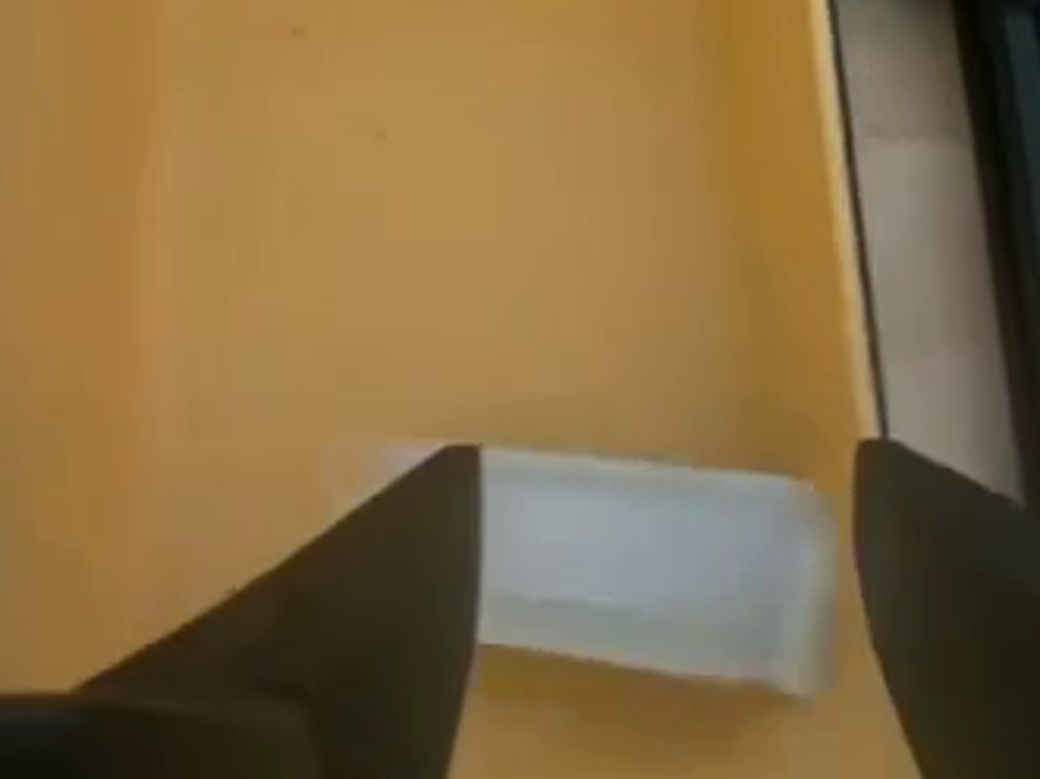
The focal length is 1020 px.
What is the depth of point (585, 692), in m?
0.189
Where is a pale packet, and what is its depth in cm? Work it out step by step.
Pixel: (636, 563)
Endpoints: (643, 671), (665, 461)
Apparent size = √((665 - 643)² + (671 - 461)²) = 211 px
True size ≈ 3.1 cm
Distance = focal length × true size / apparent size = 1020 × 3.1 / 211 = 15.0 cm
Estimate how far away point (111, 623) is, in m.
0.178
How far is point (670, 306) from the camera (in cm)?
20.4
